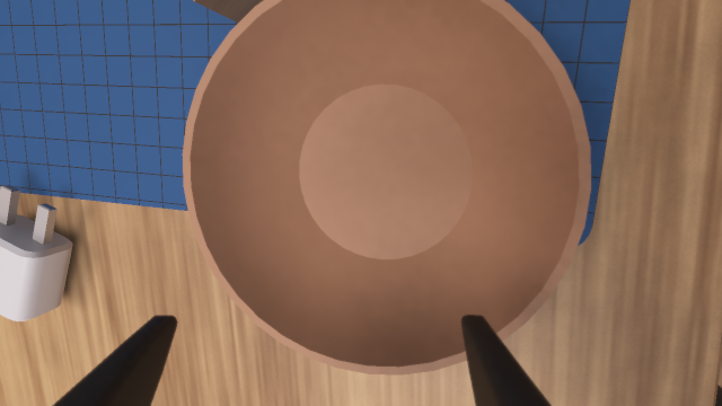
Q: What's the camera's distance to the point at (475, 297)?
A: Maybe 5.3 inches.
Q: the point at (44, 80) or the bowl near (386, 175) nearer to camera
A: The bowl near (386, 175) is nearer the lens.
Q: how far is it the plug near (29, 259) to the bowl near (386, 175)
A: That's roughly 6.5 inches.
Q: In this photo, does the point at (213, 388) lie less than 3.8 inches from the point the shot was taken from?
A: nope
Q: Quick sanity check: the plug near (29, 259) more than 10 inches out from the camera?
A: nope
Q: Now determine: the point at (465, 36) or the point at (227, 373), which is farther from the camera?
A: That would be the point at (227, 373).
